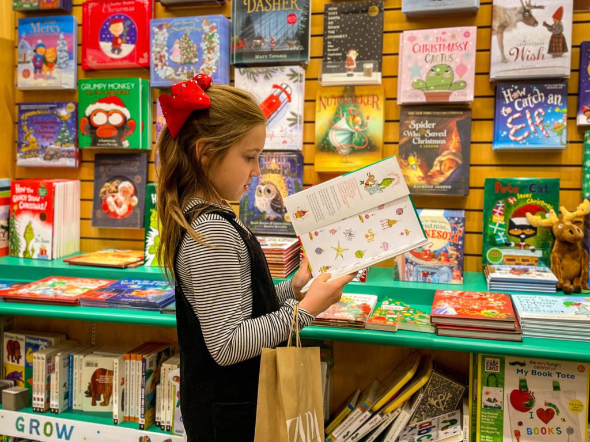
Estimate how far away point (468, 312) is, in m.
1.896
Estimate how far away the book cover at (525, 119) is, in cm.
229.5
